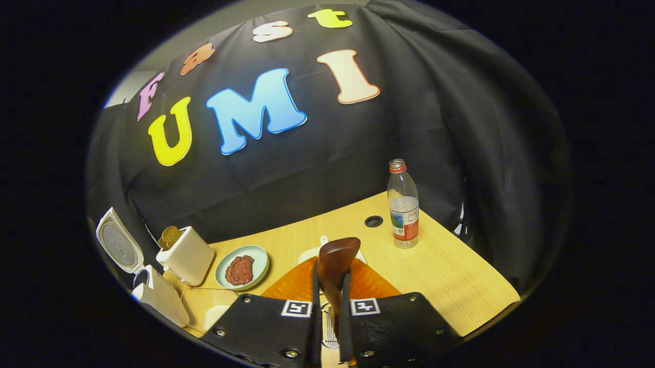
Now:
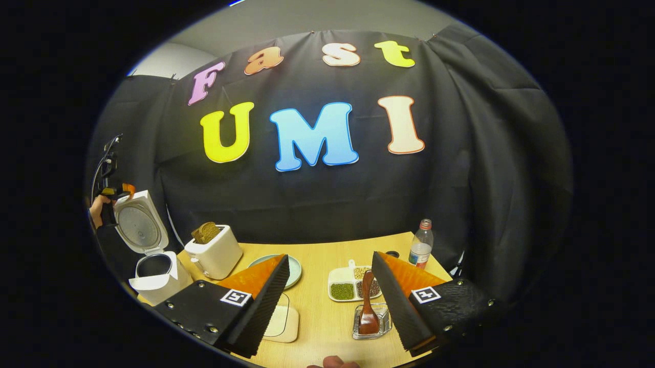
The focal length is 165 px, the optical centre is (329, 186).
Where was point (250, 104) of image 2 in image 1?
[187, 99]
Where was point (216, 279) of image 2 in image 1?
[194, 285]
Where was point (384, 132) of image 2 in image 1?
[329, 85]
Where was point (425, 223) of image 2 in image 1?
[396, 164]
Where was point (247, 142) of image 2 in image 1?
[190, 135]
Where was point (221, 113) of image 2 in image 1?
[163, 117]
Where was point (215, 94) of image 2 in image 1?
[157, 102]
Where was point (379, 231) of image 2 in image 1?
[354, 195]
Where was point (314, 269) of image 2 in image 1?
[284, 256]
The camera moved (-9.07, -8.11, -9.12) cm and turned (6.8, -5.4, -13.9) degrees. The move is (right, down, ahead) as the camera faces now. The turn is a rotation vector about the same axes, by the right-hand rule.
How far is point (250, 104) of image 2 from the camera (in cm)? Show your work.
Same point in image 1: (187, 99)
Lens distortion: too large to triangulate
Depth ≈ 59.1 cm
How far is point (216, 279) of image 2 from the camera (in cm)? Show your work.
Same point in image 1: (194, 285)
Lens distortion: too large to triangulate
Depth ≈ 38.0 cm
